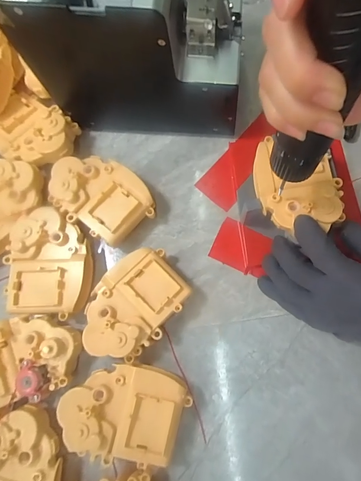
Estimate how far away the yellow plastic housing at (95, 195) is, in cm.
31.1
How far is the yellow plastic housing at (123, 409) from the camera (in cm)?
26.1
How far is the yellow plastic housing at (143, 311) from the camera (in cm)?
28.4
